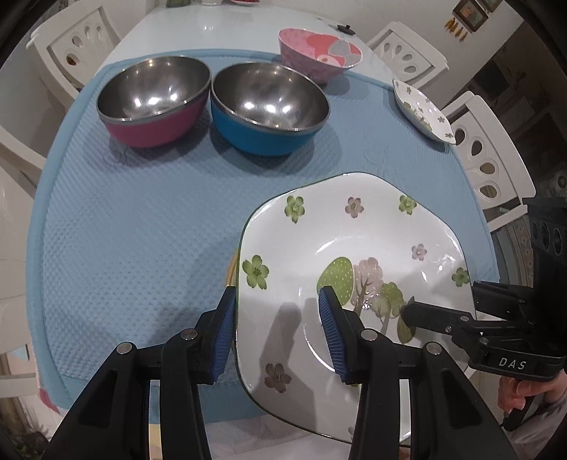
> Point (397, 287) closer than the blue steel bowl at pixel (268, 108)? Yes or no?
yes
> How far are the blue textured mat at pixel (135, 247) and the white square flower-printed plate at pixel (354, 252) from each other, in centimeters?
approx 17.6 centimeters
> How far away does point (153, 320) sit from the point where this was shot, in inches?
Maybe 5.6 inches.
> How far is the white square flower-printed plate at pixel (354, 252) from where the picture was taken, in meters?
Roughly 0.159 meters from the viewpoint.
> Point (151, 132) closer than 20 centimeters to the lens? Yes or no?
yes
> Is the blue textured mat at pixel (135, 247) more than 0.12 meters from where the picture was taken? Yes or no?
yes
